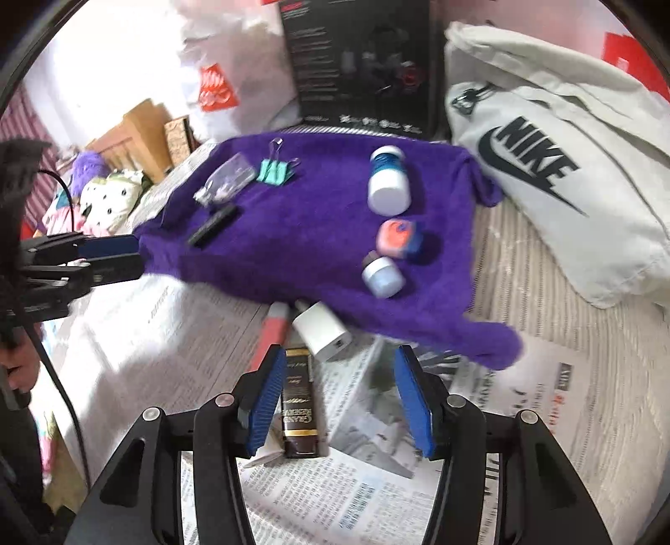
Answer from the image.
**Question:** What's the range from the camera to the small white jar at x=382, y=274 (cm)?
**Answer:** ~17.6cm

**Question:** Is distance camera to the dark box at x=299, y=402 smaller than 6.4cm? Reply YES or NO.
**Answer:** NO

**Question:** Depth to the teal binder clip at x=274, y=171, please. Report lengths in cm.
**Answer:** ~27.6cm

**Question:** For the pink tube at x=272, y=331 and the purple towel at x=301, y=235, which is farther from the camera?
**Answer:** The purple towel

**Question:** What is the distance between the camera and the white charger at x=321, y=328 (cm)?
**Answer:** ~15.9cm

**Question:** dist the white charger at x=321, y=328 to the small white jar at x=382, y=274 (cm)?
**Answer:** ~5.5cm

